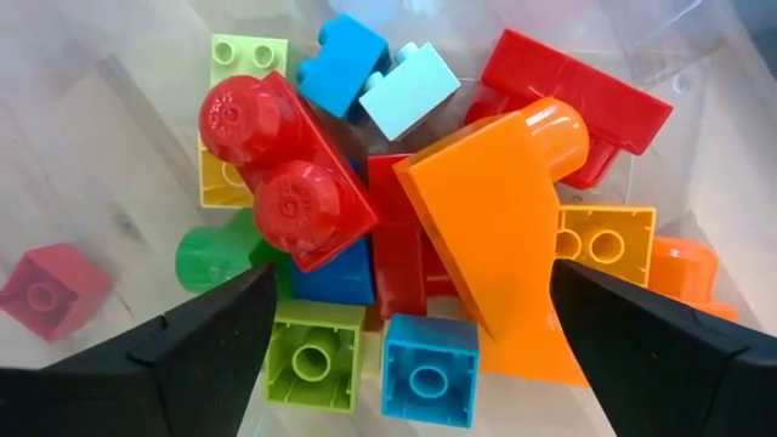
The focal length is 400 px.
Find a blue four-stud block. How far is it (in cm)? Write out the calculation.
Pixel: (432, 352)
Edge pixels: (383, 365), (476, 375)
Span in the image = √((476 - 383)² + (375 - 365)²) = 94 px
True span ≈ 3.2 cm
Depth = focal length × true span / span in the image = 400 × 3.2 / 94 = 13.6 cm
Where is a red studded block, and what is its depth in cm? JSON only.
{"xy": [529, 73], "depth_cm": 13.6}
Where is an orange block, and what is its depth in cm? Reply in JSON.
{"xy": [684, 261], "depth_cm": 14.9}
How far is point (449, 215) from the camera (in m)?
0.118
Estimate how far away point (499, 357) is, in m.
0.138
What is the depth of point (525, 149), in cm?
11.6
